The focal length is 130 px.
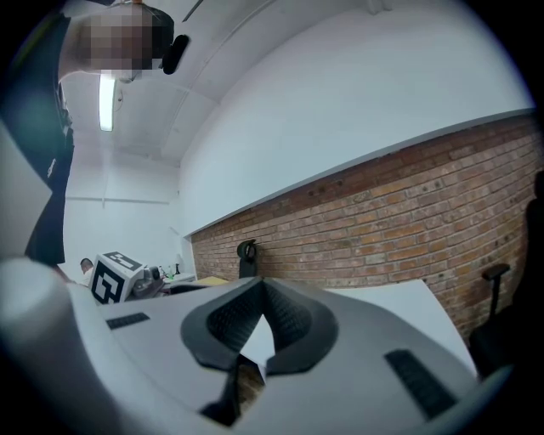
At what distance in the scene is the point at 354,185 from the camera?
0.648 metres

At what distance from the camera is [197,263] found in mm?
1904

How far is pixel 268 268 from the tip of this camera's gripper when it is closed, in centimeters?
97.4

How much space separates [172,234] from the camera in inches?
74.54

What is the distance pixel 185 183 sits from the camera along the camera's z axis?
194.1 cm

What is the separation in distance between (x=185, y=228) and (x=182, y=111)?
71.37 inches

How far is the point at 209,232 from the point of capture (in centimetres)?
163.1

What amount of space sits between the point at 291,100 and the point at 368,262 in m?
1.155

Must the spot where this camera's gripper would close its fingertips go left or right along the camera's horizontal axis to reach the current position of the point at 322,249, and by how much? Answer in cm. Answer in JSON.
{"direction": "right", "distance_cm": 33.1}

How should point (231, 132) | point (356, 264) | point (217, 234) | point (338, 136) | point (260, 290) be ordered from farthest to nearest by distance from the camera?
1. point (217, 234)
2. point (231, 132)
3. point (356, 264)
4. point (338, 136)
5. point (260, 290)

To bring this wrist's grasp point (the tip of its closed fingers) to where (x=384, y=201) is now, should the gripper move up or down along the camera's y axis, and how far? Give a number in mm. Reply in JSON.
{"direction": "up", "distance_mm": 129}

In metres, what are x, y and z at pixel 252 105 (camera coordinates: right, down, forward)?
(-0.173, -1.037, 0.981)

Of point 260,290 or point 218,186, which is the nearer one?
point 260,290

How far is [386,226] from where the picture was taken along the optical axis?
539mm

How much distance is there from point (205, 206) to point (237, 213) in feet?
1.537

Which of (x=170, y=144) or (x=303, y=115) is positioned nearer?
(x=303, y=115)

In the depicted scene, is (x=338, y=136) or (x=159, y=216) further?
(x=159, y=216)

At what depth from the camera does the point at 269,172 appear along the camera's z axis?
84.3 centimetres

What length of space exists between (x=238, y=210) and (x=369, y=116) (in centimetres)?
108.2

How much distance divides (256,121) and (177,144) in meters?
1.988

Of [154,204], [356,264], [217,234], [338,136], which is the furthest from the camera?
[154,204]

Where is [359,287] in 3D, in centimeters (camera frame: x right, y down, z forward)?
(51.0, 41.1, 59.7)

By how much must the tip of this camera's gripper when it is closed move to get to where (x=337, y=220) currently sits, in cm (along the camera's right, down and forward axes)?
(40.3, -2.8, 59.9)

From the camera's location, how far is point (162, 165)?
2024 mm

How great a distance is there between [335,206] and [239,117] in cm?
122.3

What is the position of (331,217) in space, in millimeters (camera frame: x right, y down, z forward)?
(369, 10, 727)

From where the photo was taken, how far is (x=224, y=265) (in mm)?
1390
